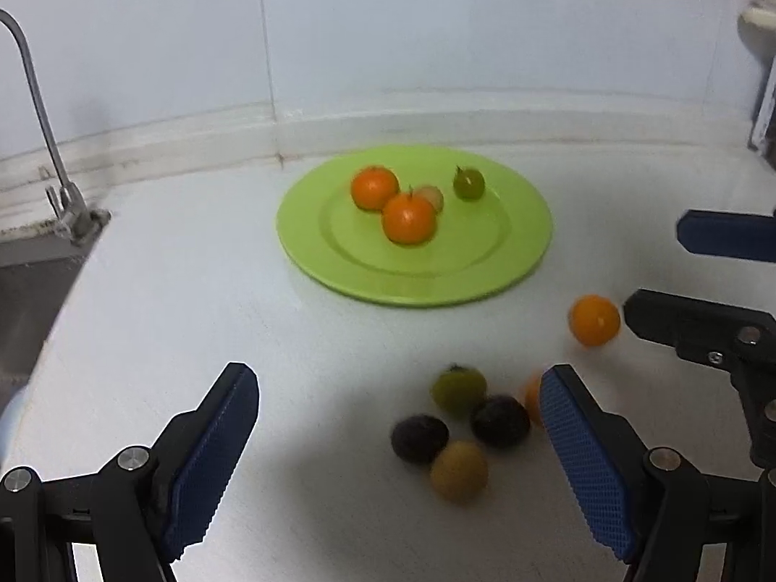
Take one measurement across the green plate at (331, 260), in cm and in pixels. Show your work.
Actual size ~ 21.8 cm
Edge pixels: (274, 226), (554, 226)
Size in pixels = 554 - 274 = 280 px
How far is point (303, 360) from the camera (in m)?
0.260
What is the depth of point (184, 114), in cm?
42.9
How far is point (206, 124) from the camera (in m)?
0.439
